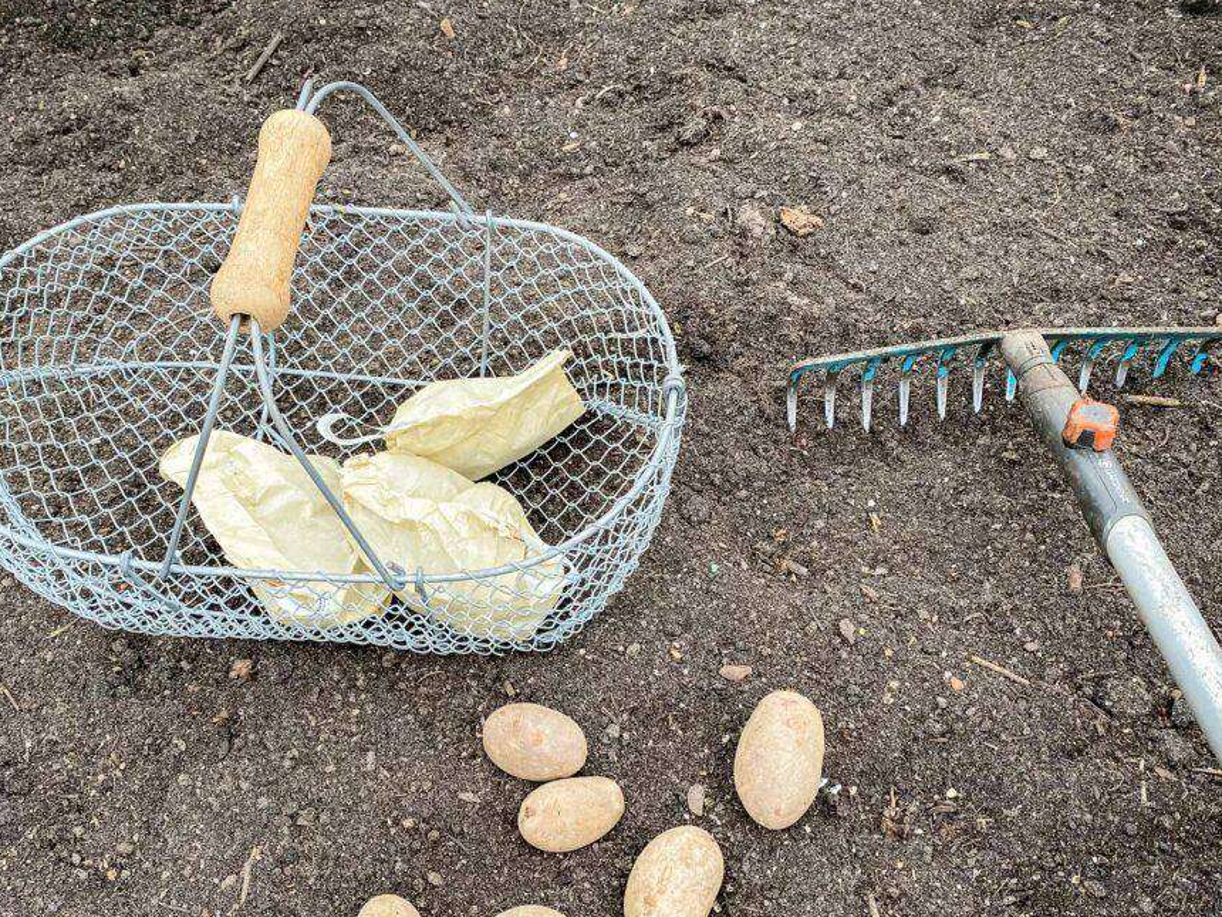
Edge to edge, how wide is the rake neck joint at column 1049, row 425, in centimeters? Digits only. 3.4
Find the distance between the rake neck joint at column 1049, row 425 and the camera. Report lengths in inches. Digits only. 25.0
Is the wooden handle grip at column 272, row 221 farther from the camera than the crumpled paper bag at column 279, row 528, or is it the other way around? crumpled paper bag
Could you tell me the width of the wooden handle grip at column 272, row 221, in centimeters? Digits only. 2.9
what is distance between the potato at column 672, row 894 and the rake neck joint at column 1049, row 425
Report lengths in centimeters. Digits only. 33.7
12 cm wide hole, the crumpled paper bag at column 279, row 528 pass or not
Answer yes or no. Yes
